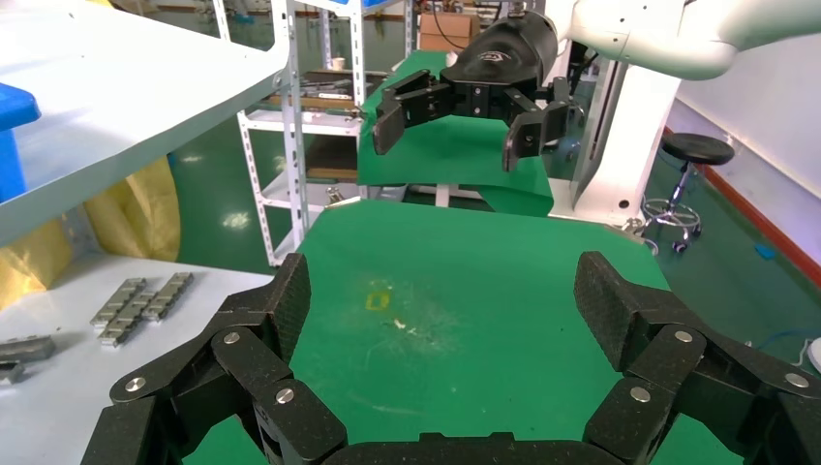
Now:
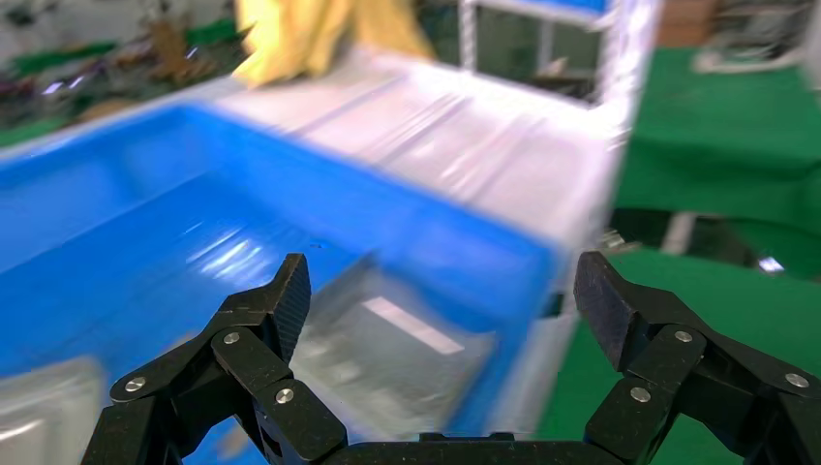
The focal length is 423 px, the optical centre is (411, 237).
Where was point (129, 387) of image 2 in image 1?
on the gripper
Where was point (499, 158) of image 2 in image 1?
[141, 83]
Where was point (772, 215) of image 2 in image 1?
[503, 180]
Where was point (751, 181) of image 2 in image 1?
[484, 152]
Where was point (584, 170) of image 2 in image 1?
[225, 91]
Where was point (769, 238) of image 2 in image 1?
[505, 200]
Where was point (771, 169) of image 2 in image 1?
[495, 140]
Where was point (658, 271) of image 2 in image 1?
[374, 214]
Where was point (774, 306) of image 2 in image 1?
[458, 230]
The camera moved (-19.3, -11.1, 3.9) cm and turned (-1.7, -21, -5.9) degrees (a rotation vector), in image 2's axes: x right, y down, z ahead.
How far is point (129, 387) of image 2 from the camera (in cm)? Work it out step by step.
Same point in image 1: it moves with the camera, so can't triangulate
Estimated depth ≈ 9.2 cm
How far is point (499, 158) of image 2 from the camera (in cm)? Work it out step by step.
Same point in image 1: (141, 83)
Lens distortion: small
Without the rotation = (141, 83) rotated by (1.7, 21, 5.9) degrees = (337, 74)
Disparity in x = 337 - 499 = -162 px
Pixels from centre = 337 - 411 = -74 px
Depth = (focal length · move right - pixels from centre · move ahead) / disparity = (423 · (-19.3) - (-74) · 3.9) / (-162) = (-8163.9 - (-288.6)) / (-162) = -7875.3 / (-162) = 48.6 cm
